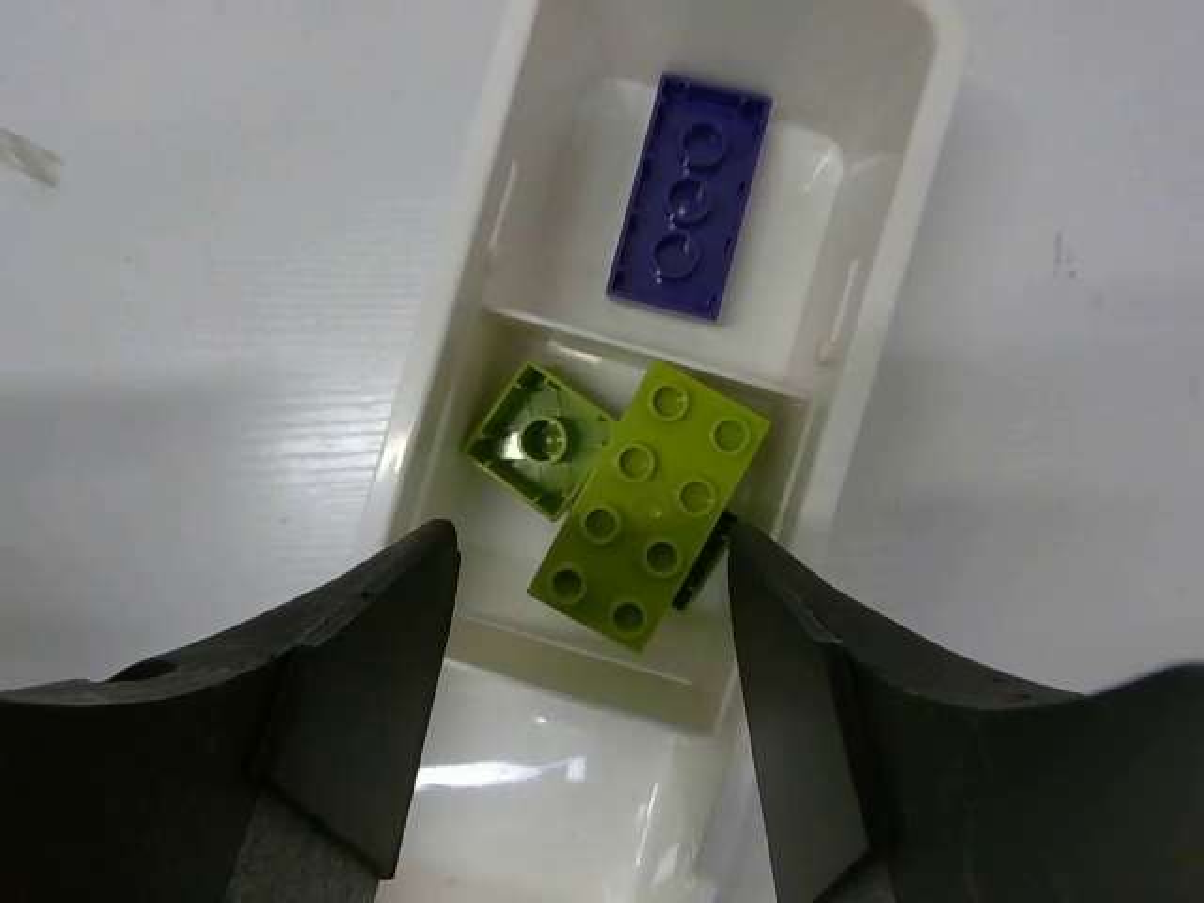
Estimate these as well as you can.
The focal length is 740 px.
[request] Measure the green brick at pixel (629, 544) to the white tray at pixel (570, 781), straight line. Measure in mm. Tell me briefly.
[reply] Best guess: 92 millimetres.
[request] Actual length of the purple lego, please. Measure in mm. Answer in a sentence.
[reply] It comes to about 63 millimetres.
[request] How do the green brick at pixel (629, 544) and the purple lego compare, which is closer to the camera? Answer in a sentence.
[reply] That's the green brick.
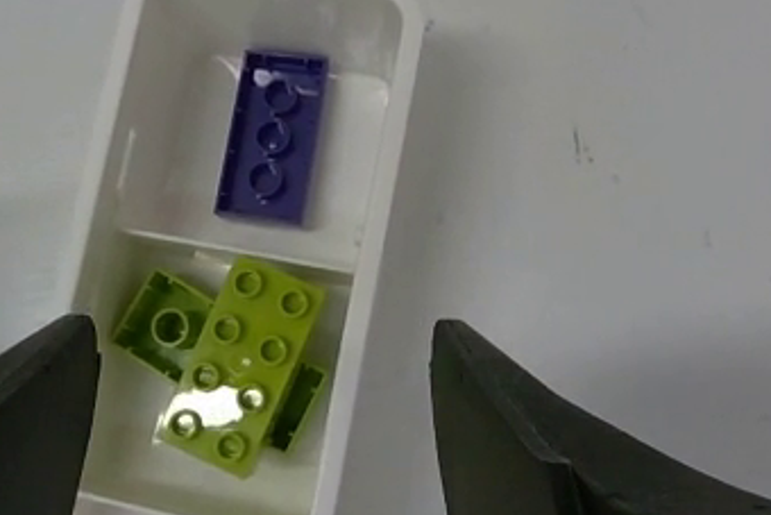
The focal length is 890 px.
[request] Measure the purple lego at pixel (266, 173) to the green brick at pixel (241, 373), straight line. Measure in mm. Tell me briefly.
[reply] Best guess: 81 millimetres.
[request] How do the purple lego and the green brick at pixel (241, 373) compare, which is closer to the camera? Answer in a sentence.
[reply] That's the green brick.
